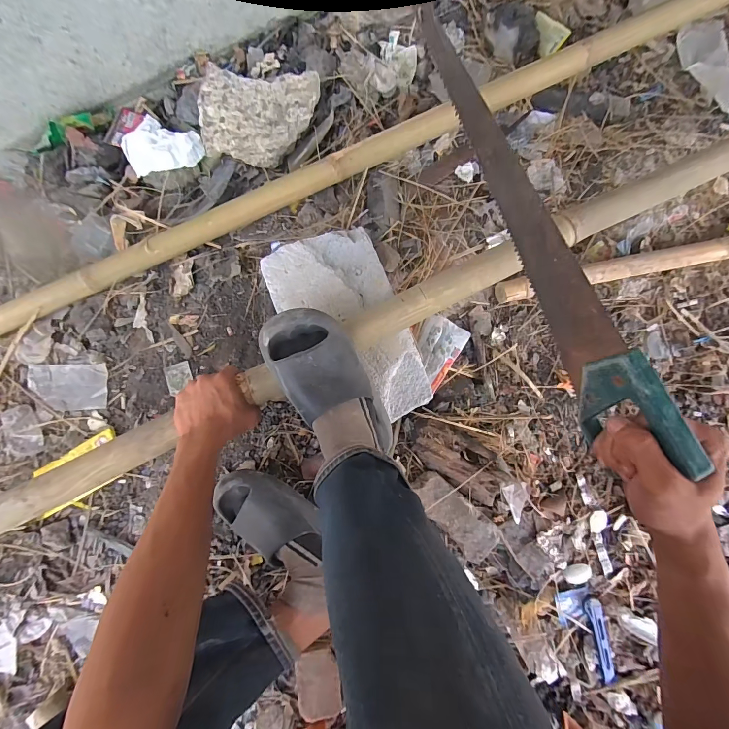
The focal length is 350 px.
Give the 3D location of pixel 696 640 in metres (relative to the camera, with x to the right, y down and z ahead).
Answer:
(0.258, 0.215, 0.276)

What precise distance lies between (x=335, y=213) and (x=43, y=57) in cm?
55.4

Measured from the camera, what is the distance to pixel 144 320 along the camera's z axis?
69.3cm

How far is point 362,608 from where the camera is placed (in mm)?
218

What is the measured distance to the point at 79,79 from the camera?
2.163 ft

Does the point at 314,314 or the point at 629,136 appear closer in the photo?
the point at 314,314

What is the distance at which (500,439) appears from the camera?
2.130 feet

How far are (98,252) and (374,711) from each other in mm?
872

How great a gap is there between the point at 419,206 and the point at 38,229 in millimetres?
782

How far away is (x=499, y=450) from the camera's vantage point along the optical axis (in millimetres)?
644

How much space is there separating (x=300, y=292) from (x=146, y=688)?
1.628ft

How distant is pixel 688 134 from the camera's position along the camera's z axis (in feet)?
2.405

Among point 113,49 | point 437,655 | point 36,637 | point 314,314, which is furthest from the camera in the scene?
point 113,49

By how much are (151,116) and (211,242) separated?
281mm

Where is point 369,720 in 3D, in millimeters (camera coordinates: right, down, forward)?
(2, 164, 163)

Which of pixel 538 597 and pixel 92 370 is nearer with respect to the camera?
pixel 538 597

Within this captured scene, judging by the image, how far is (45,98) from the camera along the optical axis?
2.175 ft

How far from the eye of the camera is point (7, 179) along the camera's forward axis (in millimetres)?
721

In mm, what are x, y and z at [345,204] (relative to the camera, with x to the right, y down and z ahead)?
(-39, -330, 729)

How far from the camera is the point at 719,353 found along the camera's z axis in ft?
2.207

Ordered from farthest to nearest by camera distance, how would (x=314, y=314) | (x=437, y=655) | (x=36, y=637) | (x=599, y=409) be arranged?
(x=36, y=637)
(x=314, y=314)
(x=599, y=409)
(x=437, y=655)

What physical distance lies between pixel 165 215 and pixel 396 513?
73.8cm

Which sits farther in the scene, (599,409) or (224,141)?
(224,141)
